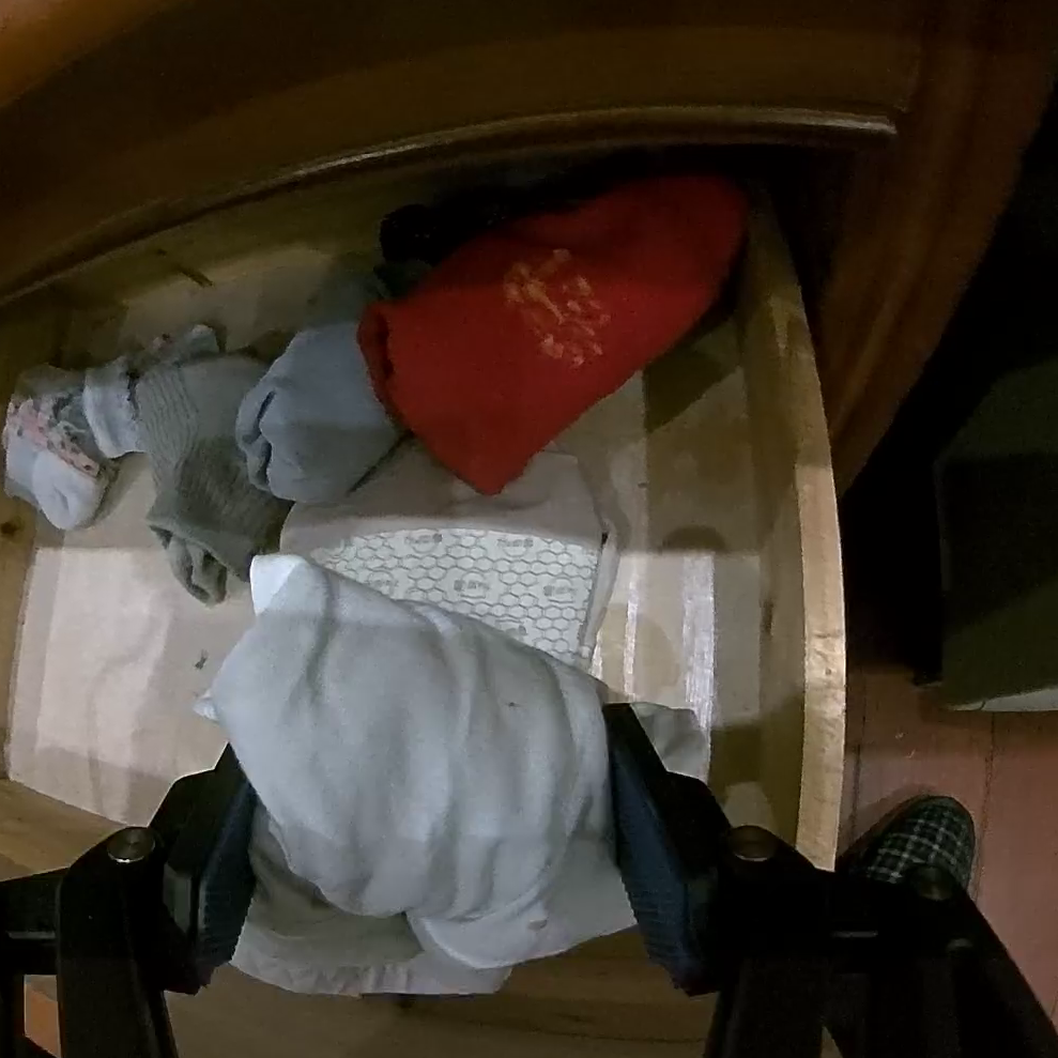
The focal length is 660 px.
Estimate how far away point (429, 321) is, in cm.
17.8
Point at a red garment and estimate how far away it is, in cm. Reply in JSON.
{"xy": [550, 335], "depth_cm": 16.9}
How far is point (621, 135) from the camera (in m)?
0.099
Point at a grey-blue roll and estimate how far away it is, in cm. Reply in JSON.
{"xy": [315, 431], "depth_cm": 20.3}
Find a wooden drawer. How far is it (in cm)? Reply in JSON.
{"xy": [817, 506], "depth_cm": 13.3}
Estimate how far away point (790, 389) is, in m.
0.142
